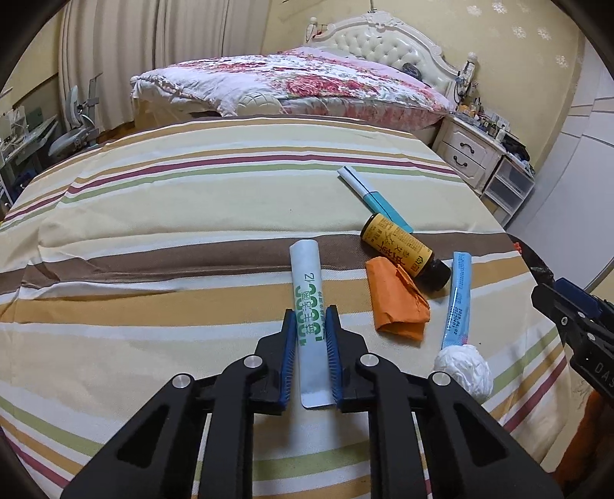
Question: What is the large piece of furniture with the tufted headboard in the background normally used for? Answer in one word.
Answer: Sleeping

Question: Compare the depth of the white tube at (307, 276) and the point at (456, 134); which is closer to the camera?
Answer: the white tube at (307, 276)

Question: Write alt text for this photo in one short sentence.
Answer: Black gripper fingers around a slim white packet on a striped cloth in a bedroom.

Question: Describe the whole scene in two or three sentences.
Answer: A black gripper reaches over a surface covered in striped cloth, with its fingers on either side of a slim white packet with green lettering. Nearby are a small dark bottle with a yellow label, a folded orange item, a crumpled white ball and a couple of slim blue items. Behind them is a bedroom with a floral-covered bed, curtains and a white bedside cabinet.

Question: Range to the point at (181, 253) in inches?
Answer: approx. 5.5 inches

